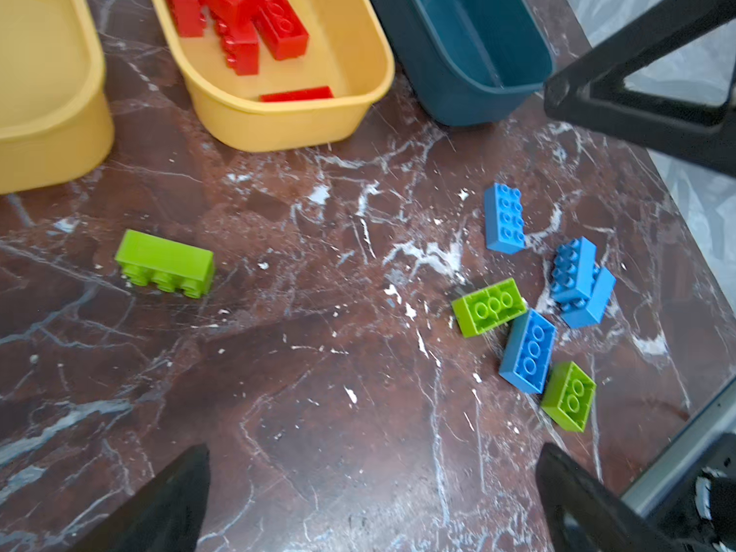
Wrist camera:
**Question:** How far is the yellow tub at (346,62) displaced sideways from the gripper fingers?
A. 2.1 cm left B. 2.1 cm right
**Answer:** A. 2.1 cm left

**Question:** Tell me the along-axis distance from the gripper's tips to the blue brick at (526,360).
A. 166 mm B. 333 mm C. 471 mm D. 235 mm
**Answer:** A. 166 mm

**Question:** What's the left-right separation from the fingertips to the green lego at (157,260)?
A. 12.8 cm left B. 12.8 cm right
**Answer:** A. 12.8 cm left

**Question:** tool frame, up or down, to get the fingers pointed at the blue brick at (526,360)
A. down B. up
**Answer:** A. down

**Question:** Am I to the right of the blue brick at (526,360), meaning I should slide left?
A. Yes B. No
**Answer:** B. No

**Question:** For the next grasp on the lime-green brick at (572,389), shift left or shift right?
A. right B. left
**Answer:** A. right

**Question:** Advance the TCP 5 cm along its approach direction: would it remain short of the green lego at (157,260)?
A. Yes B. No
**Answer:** A. Yes

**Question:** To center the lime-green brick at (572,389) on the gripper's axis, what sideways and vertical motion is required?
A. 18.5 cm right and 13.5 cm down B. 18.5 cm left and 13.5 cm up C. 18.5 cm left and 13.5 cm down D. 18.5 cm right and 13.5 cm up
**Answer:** A. 18.5 cm right and 13.5 cm down

